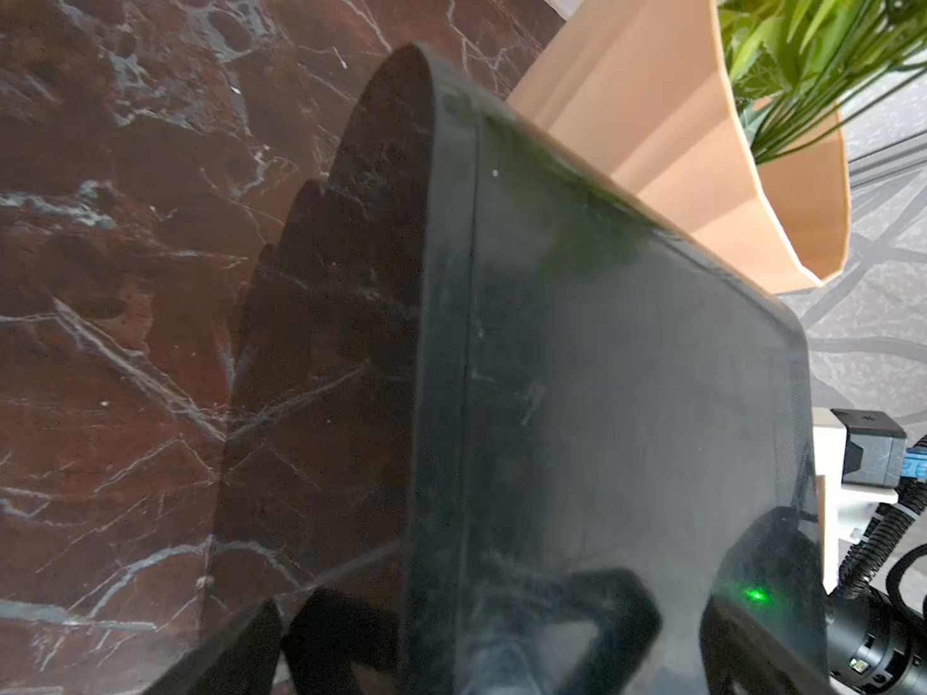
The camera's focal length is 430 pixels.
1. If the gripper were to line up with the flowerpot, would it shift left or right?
right
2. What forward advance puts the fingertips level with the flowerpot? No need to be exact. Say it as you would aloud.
sixteen centimetres
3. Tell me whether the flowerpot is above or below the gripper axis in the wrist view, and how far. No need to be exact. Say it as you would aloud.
up by eleven centimetres
